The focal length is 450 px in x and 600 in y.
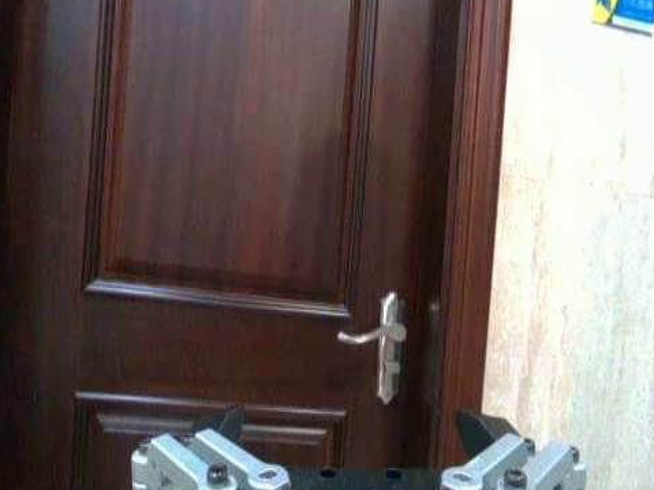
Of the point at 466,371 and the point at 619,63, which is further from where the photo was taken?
the point at 619,63

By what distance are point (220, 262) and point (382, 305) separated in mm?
277

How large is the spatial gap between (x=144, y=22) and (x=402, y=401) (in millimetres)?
627

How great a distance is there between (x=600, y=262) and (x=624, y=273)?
0.156 feet

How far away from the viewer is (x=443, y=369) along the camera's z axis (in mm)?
669

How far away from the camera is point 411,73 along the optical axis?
78.4cm

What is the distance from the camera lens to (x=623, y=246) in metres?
0.732

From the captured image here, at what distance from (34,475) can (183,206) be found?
0.386m

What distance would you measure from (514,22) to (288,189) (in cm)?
41.2

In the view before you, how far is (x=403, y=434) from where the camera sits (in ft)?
2.457

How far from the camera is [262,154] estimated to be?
0.743 metres

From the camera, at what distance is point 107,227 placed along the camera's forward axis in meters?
0.699

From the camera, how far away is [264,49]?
0.747 m

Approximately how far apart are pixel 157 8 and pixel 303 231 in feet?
1.157

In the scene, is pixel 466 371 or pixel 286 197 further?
pixel 286 197

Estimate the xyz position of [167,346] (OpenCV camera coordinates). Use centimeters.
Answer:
(-25.4, 12.0, 70.3)

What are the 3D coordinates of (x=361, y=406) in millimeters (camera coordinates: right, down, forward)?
(58, 204, 747)

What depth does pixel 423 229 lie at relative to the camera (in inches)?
29.91

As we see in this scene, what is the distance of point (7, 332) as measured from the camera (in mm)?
670

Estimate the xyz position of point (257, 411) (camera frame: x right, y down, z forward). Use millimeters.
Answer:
(-114, 205, 723)
